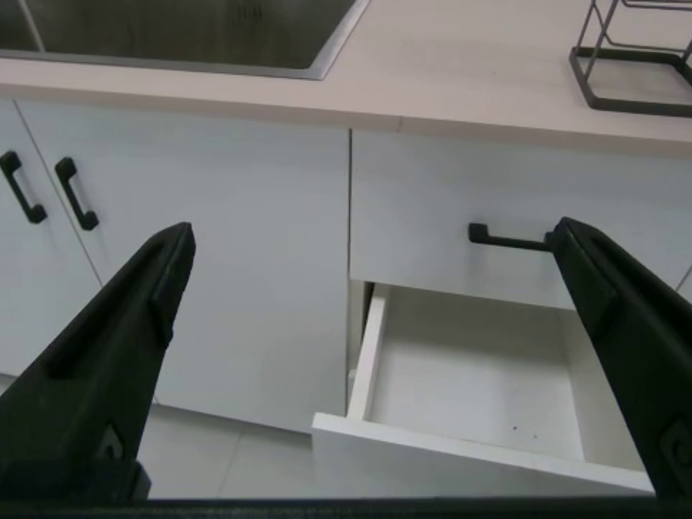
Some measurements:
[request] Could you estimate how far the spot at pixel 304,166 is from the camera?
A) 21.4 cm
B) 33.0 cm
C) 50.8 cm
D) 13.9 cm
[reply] C) 50.8 cm
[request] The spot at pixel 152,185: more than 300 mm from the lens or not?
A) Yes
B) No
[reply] A) Yes
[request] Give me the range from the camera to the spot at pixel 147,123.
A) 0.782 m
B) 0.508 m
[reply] B) 0.508 m
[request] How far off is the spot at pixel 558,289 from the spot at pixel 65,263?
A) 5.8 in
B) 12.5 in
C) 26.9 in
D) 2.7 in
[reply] C) 26.9 in
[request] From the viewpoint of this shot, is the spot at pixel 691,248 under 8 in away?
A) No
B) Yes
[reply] A) No
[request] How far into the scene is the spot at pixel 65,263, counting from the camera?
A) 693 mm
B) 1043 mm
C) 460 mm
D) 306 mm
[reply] A) 693 mm
